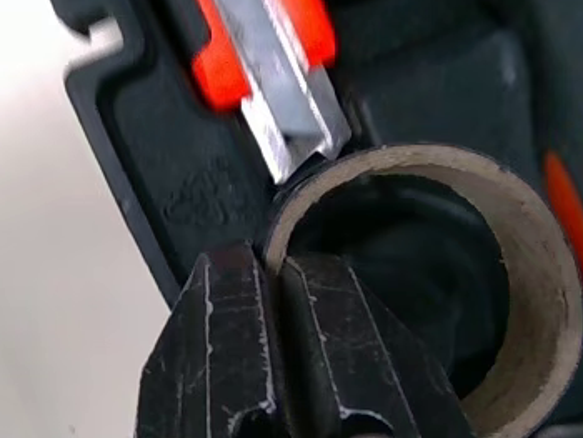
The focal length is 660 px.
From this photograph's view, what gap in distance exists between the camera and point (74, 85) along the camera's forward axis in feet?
0.402

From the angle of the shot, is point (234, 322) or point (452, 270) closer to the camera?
point (234, 322)

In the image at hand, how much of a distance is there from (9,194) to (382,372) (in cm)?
10.9

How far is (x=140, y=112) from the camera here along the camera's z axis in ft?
0.417

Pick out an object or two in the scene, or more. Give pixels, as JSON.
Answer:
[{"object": "tape roll", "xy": [478, 293]}]

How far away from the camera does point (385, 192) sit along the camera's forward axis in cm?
14.0

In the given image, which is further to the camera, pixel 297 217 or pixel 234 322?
pixel 297 217

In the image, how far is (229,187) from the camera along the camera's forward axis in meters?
0.129

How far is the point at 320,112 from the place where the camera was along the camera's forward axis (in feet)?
0.440

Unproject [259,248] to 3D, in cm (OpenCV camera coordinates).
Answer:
(-0.7, 0.6, 13.0)

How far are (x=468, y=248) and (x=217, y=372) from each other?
84 mm

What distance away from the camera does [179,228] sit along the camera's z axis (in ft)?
0.416

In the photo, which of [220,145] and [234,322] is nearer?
[234,322]

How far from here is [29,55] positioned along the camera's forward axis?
0.486 ft

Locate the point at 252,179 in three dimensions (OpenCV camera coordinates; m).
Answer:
(-0.008, -0.008, 0.130)

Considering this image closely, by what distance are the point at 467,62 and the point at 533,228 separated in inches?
1.40

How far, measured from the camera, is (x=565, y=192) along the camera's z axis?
139mm
